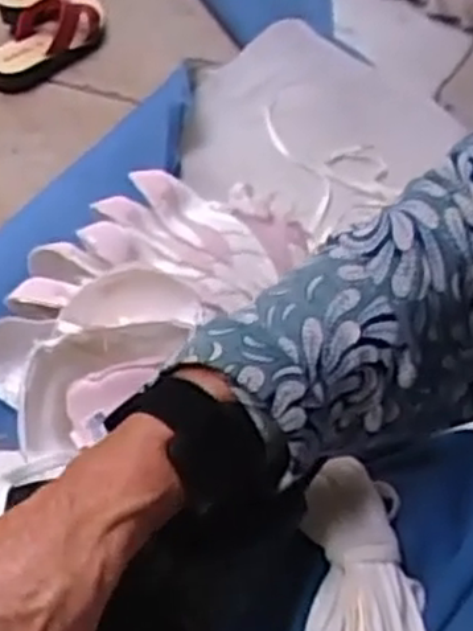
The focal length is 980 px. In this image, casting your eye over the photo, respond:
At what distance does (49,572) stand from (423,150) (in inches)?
42.60

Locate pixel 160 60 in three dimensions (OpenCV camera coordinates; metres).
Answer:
(-0.114, -0.381, 1.442)

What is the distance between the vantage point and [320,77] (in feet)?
4.485

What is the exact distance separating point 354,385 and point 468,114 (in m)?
1.112

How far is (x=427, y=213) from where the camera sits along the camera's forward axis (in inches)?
15.66

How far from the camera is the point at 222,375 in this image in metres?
0.361

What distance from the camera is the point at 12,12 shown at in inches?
56.09

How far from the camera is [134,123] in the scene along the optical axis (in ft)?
3.855

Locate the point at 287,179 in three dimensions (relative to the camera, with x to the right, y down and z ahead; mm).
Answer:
(63, -170, 1220)

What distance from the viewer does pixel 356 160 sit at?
1263 millimetres

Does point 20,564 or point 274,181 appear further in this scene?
point 274,181

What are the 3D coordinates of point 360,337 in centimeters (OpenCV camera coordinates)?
(4.7, 0.8, 38.1)

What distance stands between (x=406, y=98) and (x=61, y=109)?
1.574 ft

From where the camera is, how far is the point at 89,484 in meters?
0.339

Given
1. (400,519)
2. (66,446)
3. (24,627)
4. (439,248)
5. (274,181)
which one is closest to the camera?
(24,627)

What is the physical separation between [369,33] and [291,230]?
66.4 cm

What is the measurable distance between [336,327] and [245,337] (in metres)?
0.036

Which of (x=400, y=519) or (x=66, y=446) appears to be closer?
(x=400, y=519)

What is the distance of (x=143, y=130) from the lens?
1.174 metres

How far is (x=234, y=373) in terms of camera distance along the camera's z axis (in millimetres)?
358

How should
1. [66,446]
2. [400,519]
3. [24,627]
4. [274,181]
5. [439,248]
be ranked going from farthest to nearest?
[274,181] > [66,446] > [400,519] > [439,248] > [24,627]

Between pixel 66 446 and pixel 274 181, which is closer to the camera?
pixel 66 446

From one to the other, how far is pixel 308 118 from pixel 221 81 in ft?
0.465
